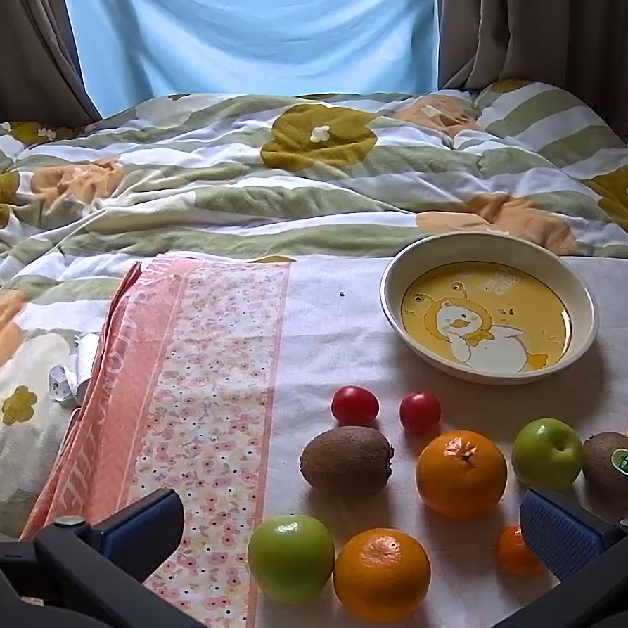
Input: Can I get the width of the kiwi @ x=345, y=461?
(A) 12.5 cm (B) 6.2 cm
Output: B
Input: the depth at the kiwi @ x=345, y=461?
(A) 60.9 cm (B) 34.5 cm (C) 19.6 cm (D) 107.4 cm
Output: B
